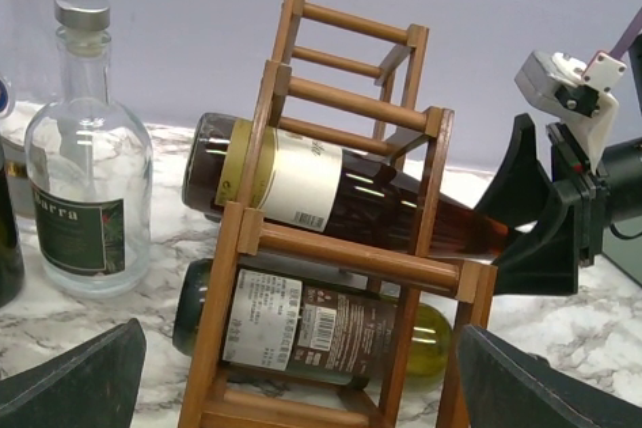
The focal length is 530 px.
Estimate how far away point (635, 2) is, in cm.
68.7
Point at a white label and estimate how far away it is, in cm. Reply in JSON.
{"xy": [266, 305], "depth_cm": 36.7}
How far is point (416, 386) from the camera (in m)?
0.403
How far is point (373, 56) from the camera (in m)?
0.679
